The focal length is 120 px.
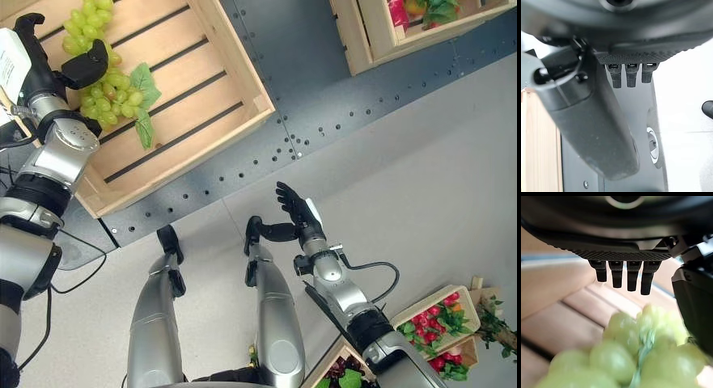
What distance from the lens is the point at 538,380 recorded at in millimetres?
100

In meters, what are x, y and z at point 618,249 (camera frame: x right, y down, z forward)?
(0.001, -0.022, 0.062)

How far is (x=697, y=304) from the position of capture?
6.5 centimetres

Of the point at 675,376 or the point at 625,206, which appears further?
the point at 675,376

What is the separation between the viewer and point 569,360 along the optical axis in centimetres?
8.2

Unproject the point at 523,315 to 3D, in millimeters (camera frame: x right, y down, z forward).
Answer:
(-98, 25, 130)

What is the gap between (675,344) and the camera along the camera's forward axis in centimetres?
10.1

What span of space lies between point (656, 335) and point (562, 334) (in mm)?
104

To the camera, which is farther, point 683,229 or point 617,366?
point 617,366

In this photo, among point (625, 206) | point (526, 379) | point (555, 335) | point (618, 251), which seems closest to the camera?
point (625, 206)

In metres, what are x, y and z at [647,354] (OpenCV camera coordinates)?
(0.024, 0.049, 0.092)

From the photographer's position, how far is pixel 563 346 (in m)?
0.13

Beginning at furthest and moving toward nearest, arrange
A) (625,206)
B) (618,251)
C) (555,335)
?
(555,335) → (618,251) → (625,206)

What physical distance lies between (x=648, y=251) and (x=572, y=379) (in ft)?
0.28

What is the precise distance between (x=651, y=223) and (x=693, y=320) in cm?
6.1

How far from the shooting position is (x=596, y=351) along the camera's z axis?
0.274 feet

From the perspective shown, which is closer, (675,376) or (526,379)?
(675,376)

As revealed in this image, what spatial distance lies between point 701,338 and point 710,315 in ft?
0.07

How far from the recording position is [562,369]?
0.08 metres

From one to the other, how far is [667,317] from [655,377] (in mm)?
85

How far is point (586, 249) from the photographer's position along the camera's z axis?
63 mm

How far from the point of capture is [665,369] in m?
0.07

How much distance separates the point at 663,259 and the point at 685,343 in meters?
0.07
